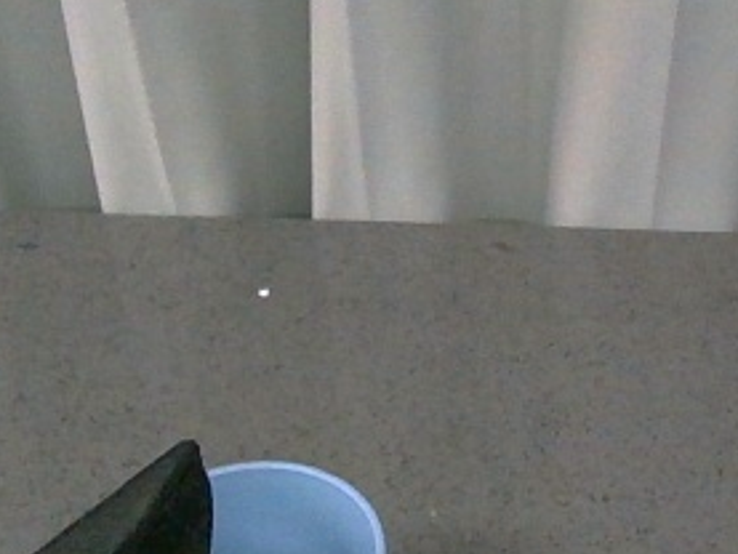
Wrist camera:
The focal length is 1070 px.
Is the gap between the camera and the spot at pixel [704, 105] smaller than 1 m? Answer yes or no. Yes
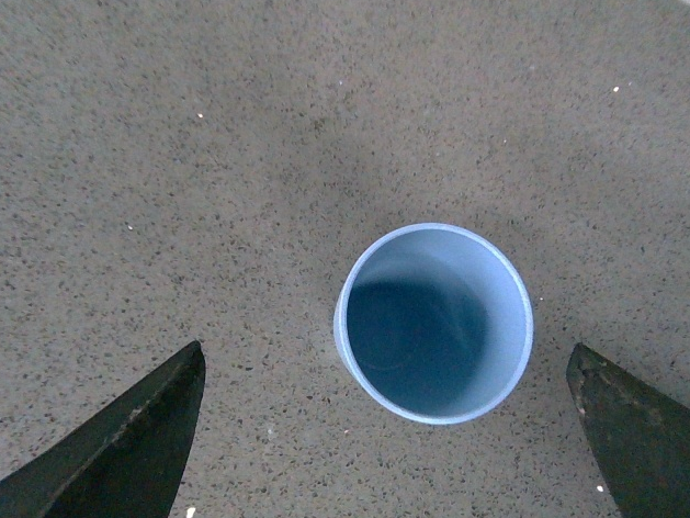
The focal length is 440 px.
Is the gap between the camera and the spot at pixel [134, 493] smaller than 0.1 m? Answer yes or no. Yes
